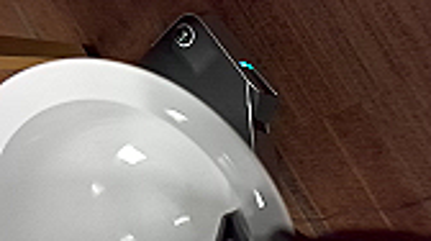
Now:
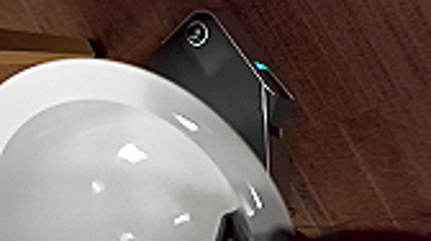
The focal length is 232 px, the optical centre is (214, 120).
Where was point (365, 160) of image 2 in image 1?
[350, 153]
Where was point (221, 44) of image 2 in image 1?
[207, 45]
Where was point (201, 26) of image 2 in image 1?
[188, 29]
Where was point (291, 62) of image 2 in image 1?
[276, 62]
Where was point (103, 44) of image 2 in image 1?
[98, 49]
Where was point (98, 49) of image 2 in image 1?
[93, 54]
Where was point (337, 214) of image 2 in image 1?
[326, 207]
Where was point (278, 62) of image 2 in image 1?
[265, 63]
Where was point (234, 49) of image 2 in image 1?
[219, 49]
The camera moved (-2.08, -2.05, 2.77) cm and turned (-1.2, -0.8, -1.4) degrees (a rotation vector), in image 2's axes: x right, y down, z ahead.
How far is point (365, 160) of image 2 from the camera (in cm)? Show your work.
Match in image 1: (350, 153)
Lens distortion: small
Corrected for the turn = (350, 153) rotated by (1.2, 0.8, 1.4) degrees = (353, 152)
Shift in x = 353 - 365 = -12 px
Pixels from centre = 353 - 214 = 139 px
Depth = (focal length * move right - pixels from centre * move ahead) / shift = (232 * (-2.08) - 139 * 2.77) / (-12) = (-482.56 - 385.03) / (-12) = -867.59 / (-12) = 72.3 cm
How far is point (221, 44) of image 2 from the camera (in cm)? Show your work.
Match in image 1: (207, 45)
Lens distortion: small
Corrected for the turn = (207, 45) rotated by (1.2, 0.8, 1.4) degrees = (212, 40)
Shift in x = 212 - 221 = -9 px, too small to triangulate
Depth by eye: about 51.5 cm
